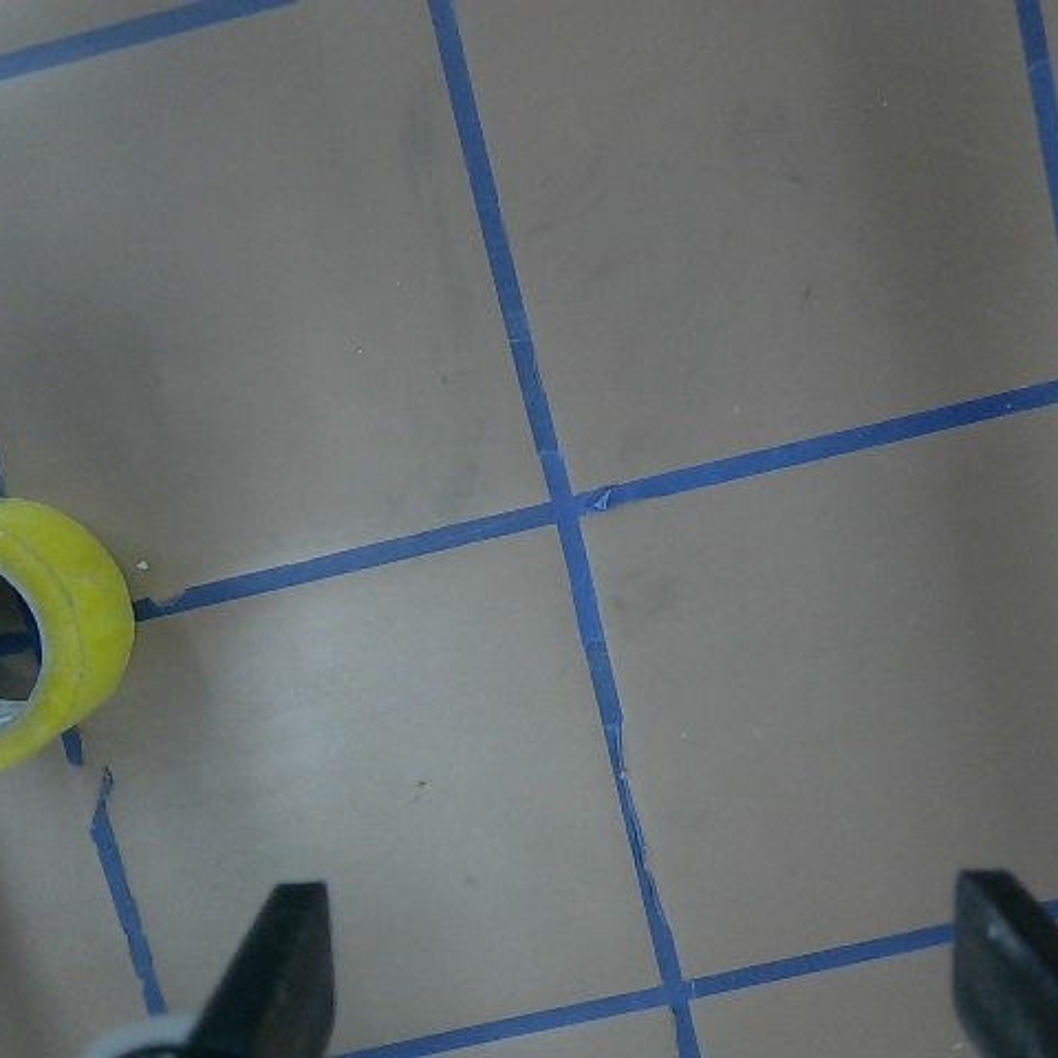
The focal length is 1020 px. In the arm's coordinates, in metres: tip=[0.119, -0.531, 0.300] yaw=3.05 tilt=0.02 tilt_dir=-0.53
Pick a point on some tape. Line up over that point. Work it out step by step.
Tape: at (42, 552)
Going straight down, the gripper lands at: (602, 601)
Offset right in the image ~ -0.229 m
Offset up in the image ~ 0.031 m
Image right, in the arm's axes = (cos(yaw), sin(yaw)) = (cos(3.05), sin(3.05)) = (-0.996, 0.091)
Image up, in the arm's axes = (-sin(yaw), cos(yaw)) = (-0.091, -0.996)
Move = offset right * image right + offset up * image up = -0.229 * (-0.996, 0.091) + 0.031 * (-0.091, -0.996) = (0.225, -0.052) m
Goal = tip + move = (0.119, -0.531) + (0.225, -0.052) = (0.344, -0.583) m
Distance to move = sqrt(0.225**2 + (-0.052)**2) = 0.231 m
Lined up to begin with (within 0.02 m)? 0.231 >= 0.02, so no
